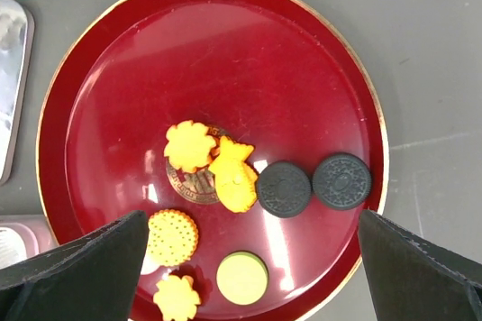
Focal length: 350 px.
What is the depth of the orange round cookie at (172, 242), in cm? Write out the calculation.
True span ≈ 4.7 cm
Edge pixels: (171, 265), (174, 210)
Span in the image = sqrt((174 - 171)^2 + (265 - 210)^2) = 55 px
Distance = focal length * true span / span in the image = 350 * 4.7 / 55 = 29.9 cm
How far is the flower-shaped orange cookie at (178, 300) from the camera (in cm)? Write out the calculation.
True span ≈ 4.0 cm
Edge pixels: (167, 278), (188, 319)
Span in the image = sqrt((188 - 167)^2 + (319 - 278)^2) = 46 px
Distance = focal length * true span / span in the image = 350 * 4.0 / 46 = 30.4 cm
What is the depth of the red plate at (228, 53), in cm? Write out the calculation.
True span ≈ 29.7 cm
Edge pixels: (92, 24), (340, 288)
Span in the image = sqrt((340 - 92)^2 + (288 - 24)^2) = 362 px
Distance = focal length * true span / span in the image = 350 * 29.7 / 362 = 28.7 cm
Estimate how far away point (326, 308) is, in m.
0.301
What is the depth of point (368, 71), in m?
0.283
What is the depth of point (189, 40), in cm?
30.5
